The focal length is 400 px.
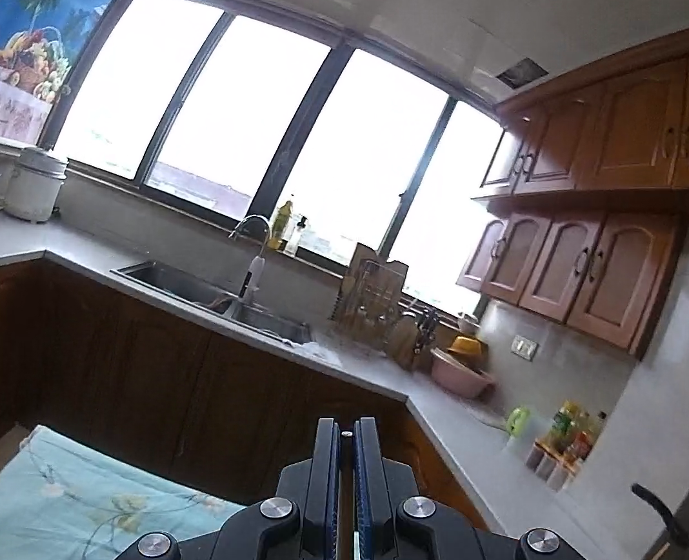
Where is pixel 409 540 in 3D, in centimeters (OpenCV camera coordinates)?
(1.4, 5.3, 6.8)

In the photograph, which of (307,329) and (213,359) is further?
(307,329)

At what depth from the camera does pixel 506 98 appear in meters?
1.816

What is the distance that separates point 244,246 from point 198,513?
1.482 m

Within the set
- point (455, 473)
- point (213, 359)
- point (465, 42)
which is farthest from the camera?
point (465, 42)

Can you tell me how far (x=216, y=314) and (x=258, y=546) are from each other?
1.289 meters

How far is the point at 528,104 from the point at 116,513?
213.1 centimetres

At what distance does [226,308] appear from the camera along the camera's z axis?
1.525 metres

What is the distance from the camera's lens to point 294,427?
1.306 meters

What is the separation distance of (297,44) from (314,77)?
0.781ft

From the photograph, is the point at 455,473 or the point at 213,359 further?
the point at 213,359

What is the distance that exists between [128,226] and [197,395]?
0.972 meters

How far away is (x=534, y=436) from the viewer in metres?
1.138

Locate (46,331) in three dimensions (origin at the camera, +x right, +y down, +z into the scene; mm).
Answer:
(-1065, 146, 1115)

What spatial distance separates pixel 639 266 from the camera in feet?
2.995

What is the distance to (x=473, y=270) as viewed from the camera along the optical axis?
6.280 ft

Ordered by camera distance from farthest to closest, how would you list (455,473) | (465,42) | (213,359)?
(465,42) > (213,359) > (455,473)

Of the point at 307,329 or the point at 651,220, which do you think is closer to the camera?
the point at 651,220

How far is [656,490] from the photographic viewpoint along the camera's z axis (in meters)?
0.607

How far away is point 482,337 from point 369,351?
72.3cm

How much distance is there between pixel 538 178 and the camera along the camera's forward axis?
1.405 m

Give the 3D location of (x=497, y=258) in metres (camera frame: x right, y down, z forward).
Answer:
(0.676, -0.107, 1.670)

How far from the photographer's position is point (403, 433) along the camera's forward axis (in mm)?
1283
